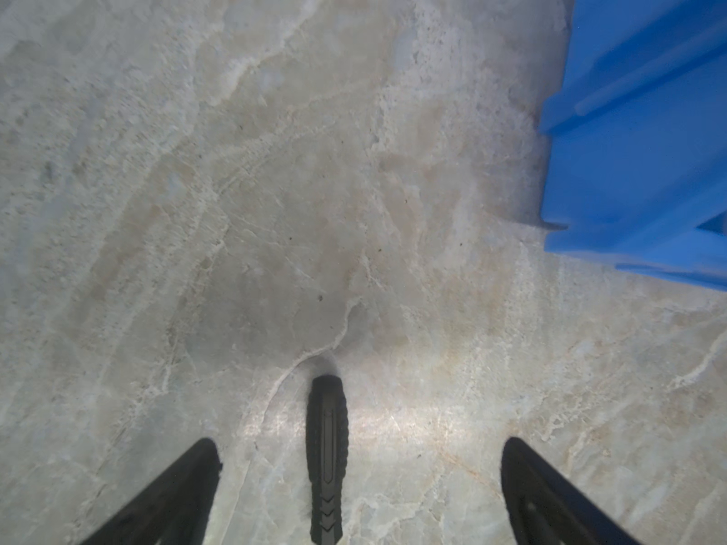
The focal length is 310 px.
In the plane normal to the approach direction, the tool must move to align with the screwdriver at pixel (328,458) by 1 cm left and 4 cm down.
Along where the gripper points, the separation between its tips and the screwdriver at pixel (328,458) is 3 cm.
